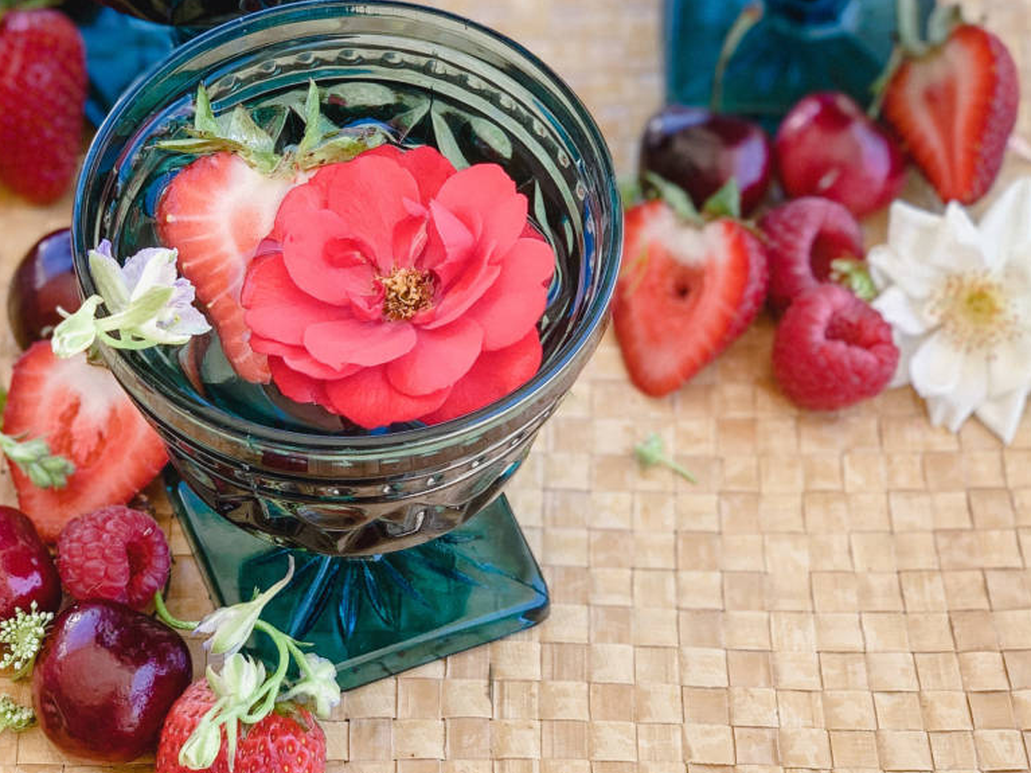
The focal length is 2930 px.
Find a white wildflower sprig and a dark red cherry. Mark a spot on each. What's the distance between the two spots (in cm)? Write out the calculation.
White wildflower sprig: at (253, 678), depth ≈ 46.5 cm
Dark red cherry: at (108, 680), depth ≈ 48.2 cm
Difference in the image plane ≈ 2.5 cm
Depth difference = 48.2 − 46.5 = 1.7 cm
Straight-line distance = √(difference in the image plane² + depth difference²) = √(2.5² + 1.7²) = 3.0 cm
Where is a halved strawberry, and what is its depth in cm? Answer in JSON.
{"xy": [239, 205], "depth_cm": 47.3}
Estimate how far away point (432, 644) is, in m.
0.50
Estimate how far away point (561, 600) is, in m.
0.51
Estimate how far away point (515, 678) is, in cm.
50.4
